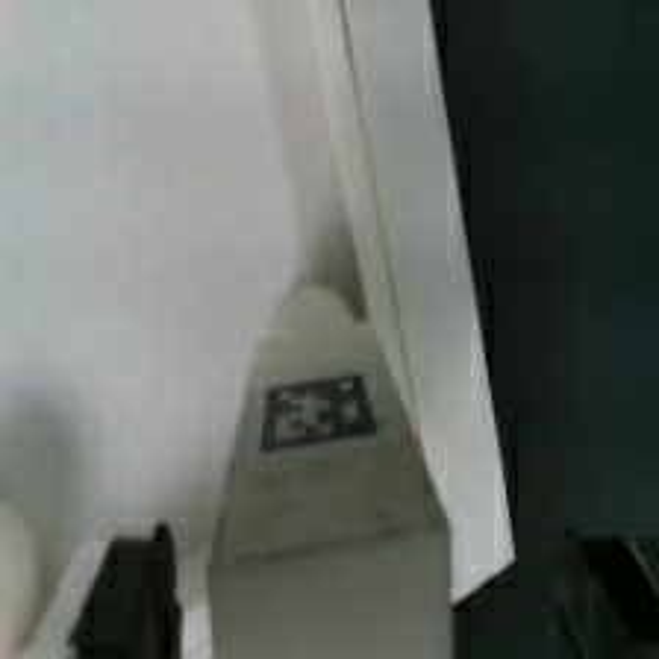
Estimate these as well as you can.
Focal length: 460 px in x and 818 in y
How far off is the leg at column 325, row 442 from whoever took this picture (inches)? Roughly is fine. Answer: 3 inches
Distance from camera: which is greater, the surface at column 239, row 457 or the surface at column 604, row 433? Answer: the surface at column 604, row 433
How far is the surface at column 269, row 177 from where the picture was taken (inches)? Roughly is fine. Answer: 6 inches
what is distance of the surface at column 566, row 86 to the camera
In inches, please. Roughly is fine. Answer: 6 inches
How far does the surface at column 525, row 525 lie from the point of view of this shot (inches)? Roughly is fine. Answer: 7 inches
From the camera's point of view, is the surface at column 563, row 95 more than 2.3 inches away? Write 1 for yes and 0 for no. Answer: 1
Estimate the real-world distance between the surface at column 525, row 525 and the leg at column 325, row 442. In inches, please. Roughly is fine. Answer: 5 inches
